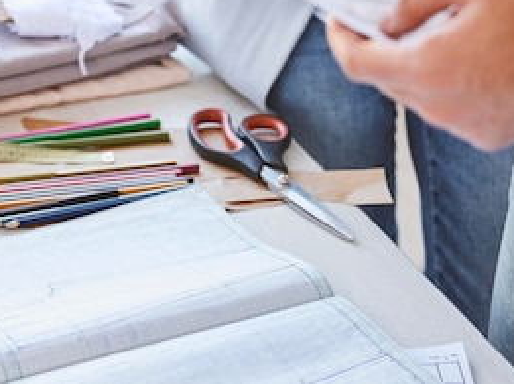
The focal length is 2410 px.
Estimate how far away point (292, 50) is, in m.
2.353
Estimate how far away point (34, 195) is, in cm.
206.4
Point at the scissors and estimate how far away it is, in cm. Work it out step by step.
Position in the image: (260, 158)
Edge pixels: (195, 111), (353, 235)
Span in the image = √((353 - 195)² + (235 - 111)²) = 201 px
Actual span ≈ 17.9 cm
Depth = focal length × actual span / span in the image = 2410 × 17.9 / 201 = 214.6 cm
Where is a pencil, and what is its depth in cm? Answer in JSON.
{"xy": [67, 211], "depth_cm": 204.7}
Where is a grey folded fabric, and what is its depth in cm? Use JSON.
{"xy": [10, 50], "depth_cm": 225.5}
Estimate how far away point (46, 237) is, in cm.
201.0
